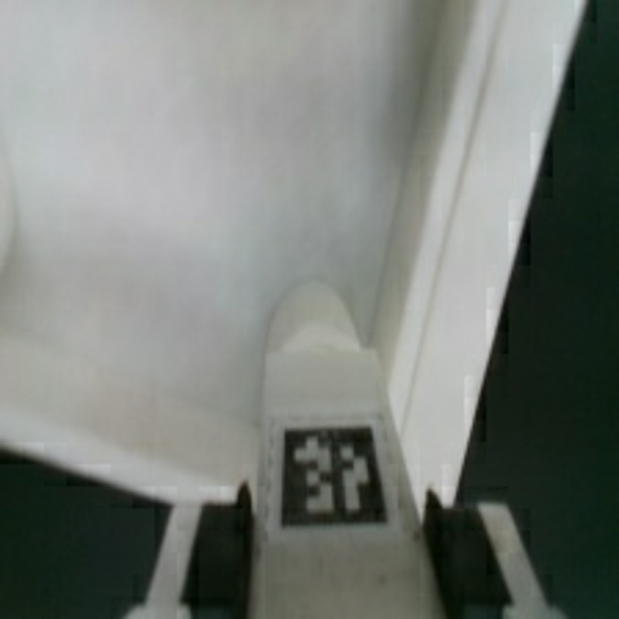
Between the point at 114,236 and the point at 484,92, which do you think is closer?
the point at 484,92

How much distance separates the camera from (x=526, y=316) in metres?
0.165

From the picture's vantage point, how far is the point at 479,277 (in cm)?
13.1

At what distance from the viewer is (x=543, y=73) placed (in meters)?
0.122

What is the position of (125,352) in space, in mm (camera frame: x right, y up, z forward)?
(-66, -9, 153)

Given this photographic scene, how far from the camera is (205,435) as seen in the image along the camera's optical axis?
15.4cm

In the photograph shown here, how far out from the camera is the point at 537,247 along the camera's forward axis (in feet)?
0.528

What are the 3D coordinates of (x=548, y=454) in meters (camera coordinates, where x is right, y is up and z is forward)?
(0.094, -0.034, 0.177)

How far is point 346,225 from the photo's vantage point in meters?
0.153

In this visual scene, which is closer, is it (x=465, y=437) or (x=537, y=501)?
(x=465, y=437)

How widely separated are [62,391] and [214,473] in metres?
0.053

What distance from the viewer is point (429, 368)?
0.135 metres

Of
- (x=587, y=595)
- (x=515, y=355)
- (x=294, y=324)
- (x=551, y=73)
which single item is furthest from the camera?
(x=587, y=595)

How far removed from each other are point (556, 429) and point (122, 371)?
0.545ft

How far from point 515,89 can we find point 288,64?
2.68 inches

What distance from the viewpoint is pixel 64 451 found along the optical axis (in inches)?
5.13

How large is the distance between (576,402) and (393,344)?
0.289ft

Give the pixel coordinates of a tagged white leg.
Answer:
[327, 443]
